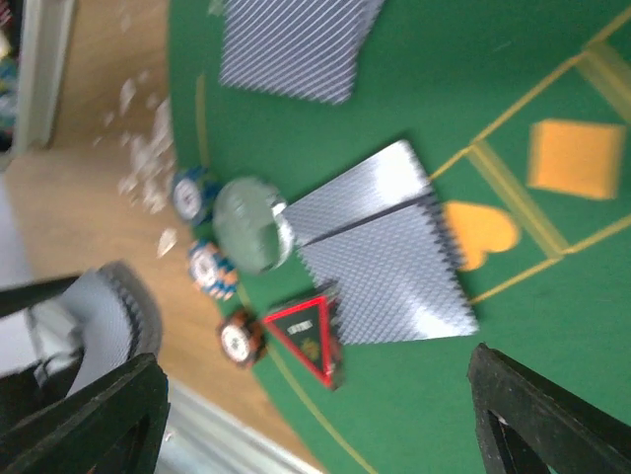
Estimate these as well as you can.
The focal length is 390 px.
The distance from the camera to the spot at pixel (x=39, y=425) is 0.06 meters.
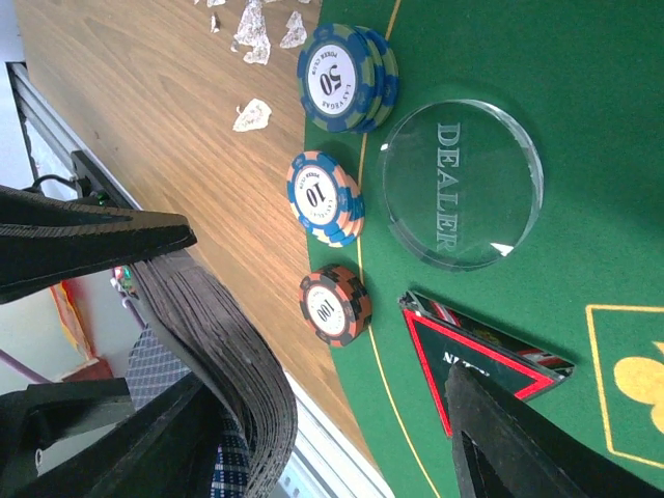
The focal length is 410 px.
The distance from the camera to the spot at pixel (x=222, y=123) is 0.24 meters.
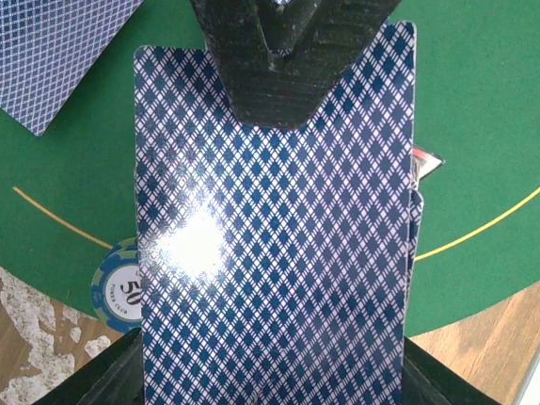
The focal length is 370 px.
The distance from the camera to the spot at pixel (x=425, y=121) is 0.18 meters.
